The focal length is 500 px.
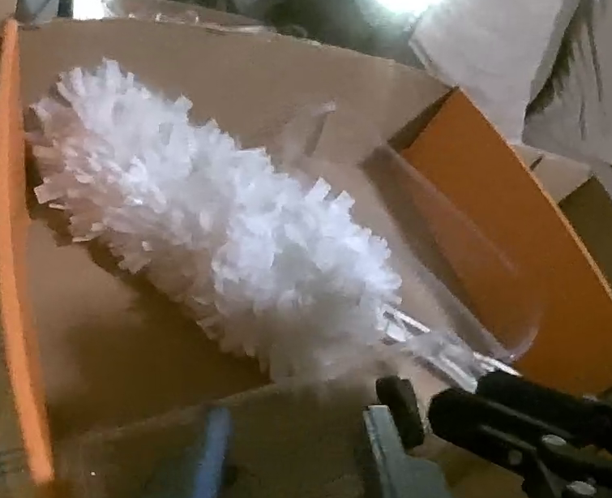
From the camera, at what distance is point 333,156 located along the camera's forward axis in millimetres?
357

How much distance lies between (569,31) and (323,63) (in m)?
1.191

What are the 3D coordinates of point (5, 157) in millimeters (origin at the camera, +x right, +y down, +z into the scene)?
(-93, -31, 135)

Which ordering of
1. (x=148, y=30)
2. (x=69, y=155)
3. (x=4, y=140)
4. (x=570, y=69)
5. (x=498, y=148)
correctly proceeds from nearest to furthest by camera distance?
1. (x=4, y=140)
2. (x=69, y=155)
3. (x=148, y=30)
4. (x=498, y=148)
5. (x=570, y=69)

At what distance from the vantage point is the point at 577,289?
0.898 ft

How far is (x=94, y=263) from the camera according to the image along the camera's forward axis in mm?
230

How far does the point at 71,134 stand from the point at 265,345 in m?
0.131

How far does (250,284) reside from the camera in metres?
0.206

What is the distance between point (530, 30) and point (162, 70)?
103.1 cm

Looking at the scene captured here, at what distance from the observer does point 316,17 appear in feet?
2.486

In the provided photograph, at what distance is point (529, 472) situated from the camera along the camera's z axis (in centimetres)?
12.4

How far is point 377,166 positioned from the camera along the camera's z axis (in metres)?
0.385

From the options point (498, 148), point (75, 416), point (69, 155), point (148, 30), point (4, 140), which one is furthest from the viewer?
point (498, 148)

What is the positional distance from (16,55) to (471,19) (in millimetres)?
915

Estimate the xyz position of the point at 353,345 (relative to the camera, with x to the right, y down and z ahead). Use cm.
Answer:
(2.2, 4.3, 22.2)

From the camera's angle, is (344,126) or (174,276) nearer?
(174,276)

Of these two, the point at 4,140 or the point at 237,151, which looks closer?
the point at 4,140

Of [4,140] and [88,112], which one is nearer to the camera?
[4,140]

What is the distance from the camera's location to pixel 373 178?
37.4cm

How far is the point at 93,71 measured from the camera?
221 mm

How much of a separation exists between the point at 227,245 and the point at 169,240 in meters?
0.027

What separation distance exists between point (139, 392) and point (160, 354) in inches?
0.85

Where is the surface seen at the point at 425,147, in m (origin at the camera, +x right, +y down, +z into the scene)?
(0.091, -0.078, 0.367)
